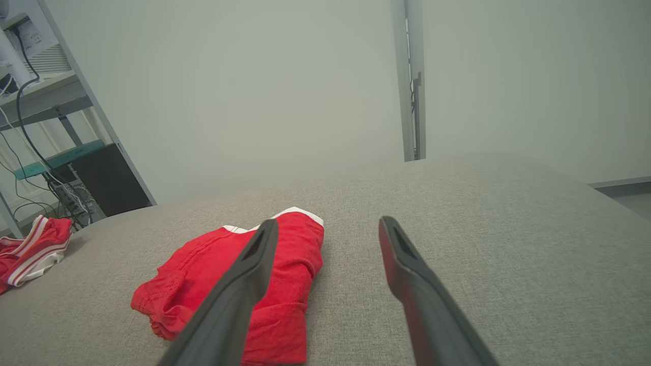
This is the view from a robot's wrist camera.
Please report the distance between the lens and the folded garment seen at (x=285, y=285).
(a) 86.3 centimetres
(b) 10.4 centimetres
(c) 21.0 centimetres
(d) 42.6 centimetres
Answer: c
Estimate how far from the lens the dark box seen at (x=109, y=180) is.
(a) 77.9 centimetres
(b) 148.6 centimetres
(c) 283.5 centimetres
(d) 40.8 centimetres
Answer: b
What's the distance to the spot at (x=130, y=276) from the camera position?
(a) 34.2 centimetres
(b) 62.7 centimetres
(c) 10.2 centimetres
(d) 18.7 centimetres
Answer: a
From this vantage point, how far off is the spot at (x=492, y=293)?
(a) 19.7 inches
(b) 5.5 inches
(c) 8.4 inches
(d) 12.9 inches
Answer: c
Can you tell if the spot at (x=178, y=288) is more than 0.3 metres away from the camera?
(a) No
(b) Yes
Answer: a
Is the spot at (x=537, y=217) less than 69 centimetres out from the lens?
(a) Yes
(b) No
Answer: a
